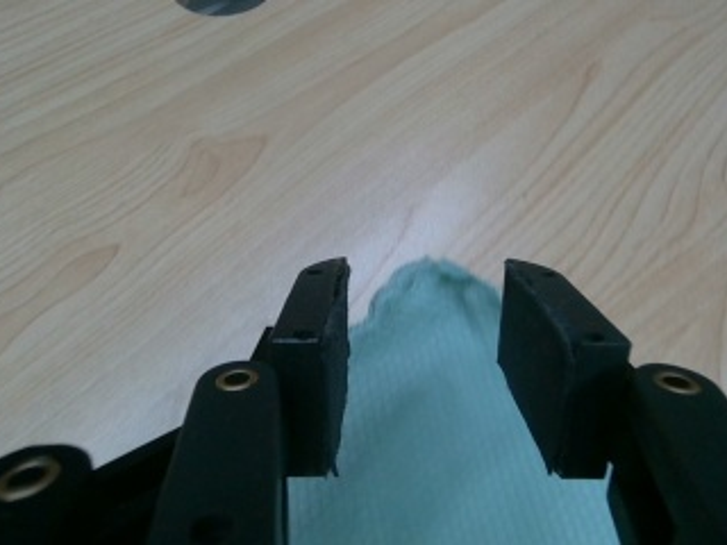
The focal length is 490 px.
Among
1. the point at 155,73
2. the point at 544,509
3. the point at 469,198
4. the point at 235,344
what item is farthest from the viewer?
the point at 155,73

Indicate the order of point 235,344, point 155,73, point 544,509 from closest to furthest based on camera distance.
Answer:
1. point 544,509
2. point 235,344
3. point 155,73

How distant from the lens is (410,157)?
19.0 centimetres

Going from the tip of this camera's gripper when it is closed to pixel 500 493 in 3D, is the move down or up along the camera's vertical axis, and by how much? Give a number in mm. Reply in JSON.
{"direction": "down", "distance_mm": 55}

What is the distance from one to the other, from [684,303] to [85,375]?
0.196 metres

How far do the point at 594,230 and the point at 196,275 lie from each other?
0.462 ft

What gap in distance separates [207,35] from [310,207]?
4.07 inches

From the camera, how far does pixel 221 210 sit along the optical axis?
17.9 cm

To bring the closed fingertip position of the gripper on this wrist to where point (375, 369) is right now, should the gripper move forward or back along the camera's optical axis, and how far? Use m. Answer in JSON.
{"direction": "forward", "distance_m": 0.040}

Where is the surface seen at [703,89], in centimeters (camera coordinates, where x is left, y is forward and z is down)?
(-14.7, 20.8, -7.9)

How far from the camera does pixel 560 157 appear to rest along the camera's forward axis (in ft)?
0.625

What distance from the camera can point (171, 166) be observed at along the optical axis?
0.614 feet

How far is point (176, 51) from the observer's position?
215mm

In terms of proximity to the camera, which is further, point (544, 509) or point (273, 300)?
point (273, 300)

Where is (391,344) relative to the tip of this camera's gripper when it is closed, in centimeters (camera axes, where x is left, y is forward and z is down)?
(0.4, 4.4, 1.5)

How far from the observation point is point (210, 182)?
7.25 inches

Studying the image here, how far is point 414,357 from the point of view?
0.508 feet

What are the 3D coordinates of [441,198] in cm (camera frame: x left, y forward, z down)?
(-2.9, 18.2, -2.7)

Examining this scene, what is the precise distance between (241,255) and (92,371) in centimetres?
5.8

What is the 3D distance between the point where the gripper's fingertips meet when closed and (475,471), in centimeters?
6.0

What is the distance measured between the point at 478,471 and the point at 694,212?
0.416ft

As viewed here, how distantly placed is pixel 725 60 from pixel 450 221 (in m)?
0.158

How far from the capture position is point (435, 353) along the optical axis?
15.5 centimetres

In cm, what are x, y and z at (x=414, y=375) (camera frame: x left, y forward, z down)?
(-1.6, 15.2, 3.2)

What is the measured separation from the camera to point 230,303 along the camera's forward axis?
0.534 feet

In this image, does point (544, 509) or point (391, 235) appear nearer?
point (544, 509)

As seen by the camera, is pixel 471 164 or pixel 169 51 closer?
pixel 471 164
